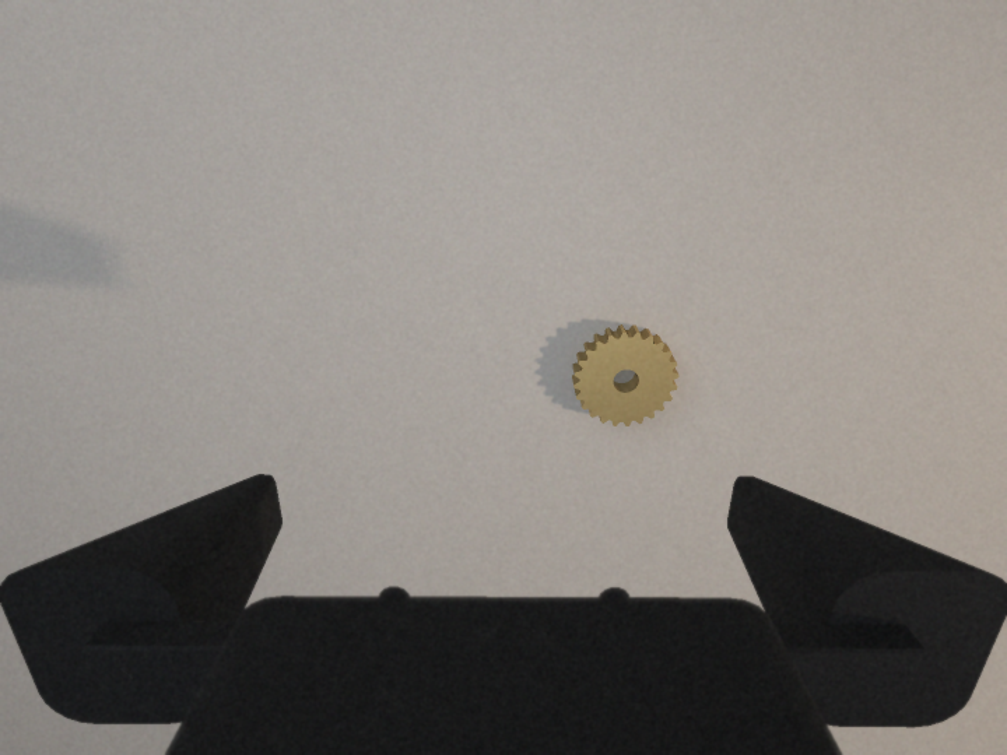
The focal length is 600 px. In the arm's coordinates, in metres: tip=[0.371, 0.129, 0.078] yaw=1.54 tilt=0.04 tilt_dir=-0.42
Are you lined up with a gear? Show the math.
Gear: at (618, 358)
Where the gripper would land: (508, 342)
Offset right in the image ≈ 0.043 m
Offset up in the image ≈ -0.003 m
Image right, in the arm's axes = (cos(yaw), sin(yaw)) = (cos(1.54), sin(1.54)) = (0.031, 1.000)
Image up, in the arm's axes = (-sin(yaw), cos(yaw)) = (-1.000, 0.031)
Move = offset right × image right + offset up × image up = 0.043 × (0.031, 1.000) + (-0.003) × (-1.000, 0.031) = (0.004, 0.043) m
Goal = tip + move = (0.371, 0.129) + (0.004, 0.043) = (0.375, 0.172) m
Distance to move = √(0.004² + 0.043²) = 0.043 m
Lined up (within 0.02 m)? 0.043 ≥ 0.02, so no
